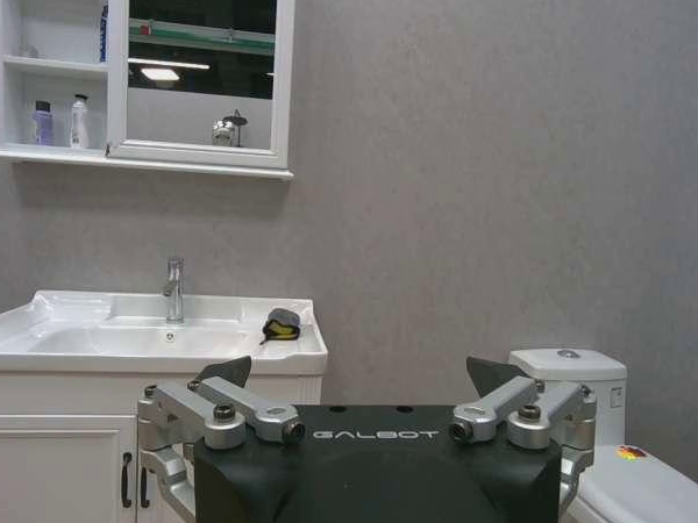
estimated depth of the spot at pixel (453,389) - 1.54 m
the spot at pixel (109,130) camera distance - 1.18 m
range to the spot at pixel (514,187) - 1.49 m
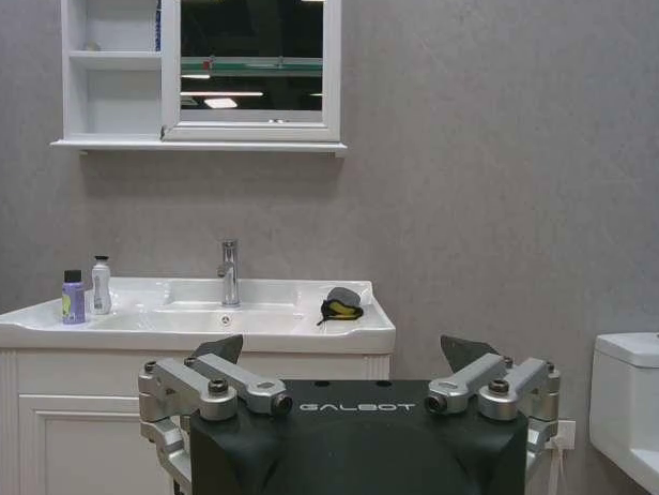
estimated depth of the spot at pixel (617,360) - 1.16 m
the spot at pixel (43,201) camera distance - 1.23 m
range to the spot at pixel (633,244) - 1.25 m
